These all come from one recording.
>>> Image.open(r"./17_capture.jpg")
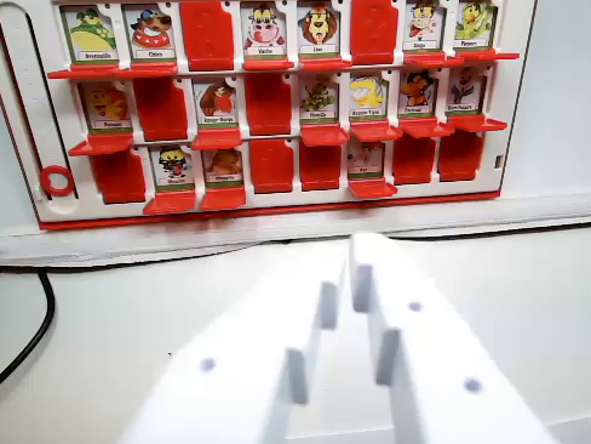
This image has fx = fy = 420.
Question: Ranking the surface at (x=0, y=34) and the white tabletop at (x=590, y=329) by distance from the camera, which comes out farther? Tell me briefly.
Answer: Farther: the white tabletop at (x=590, y=329)

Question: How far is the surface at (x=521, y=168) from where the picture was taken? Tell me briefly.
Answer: Around 313mm.

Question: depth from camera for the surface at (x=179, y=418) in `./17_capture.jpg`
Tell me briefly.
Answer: The camera is 56mm from the surface at (x=179, y=418) in `./17_capture.jpg`.

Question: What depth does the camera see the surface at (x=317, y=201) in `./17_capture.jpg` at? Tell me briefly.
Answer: The surface at (x=317, y=201) in `./17_capture.jpg` sits about 286mm away.

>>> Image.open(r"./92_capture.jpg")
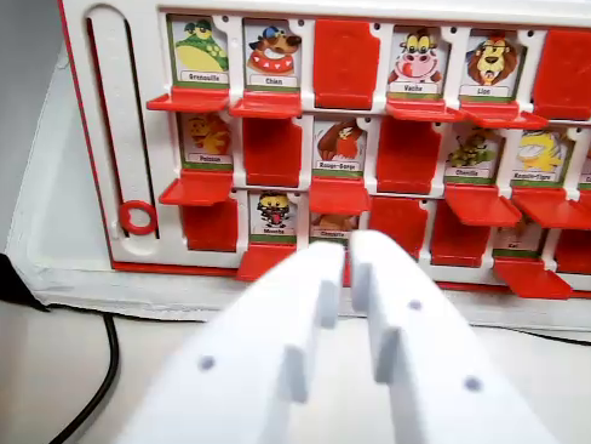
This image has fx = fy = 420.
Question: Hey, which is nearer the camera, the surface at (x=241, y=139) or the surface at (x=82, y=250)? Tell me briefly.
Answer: Looks like the surface at (x=241, y=139).

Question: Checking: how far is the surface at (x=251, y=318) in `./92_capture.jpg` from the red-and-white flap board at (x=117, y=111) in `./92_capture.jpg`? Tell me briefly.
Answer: Estimated: 155mm.

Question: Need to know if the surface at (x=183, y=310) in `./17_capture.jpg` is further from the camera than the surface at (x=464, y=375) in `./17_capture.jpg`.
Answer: Yes.

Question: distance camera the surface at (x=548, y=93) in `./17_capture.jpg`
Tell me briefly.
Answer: I'd say 309mm.

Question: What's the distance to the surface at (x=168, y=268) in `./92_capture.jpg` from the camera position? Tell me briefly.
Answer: It's roughly 232mm from the lens.

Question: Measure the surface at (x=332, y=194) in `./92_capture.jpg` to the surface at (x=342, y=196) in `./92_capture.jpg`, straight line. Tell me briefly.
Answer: Around 5mm, point to point.

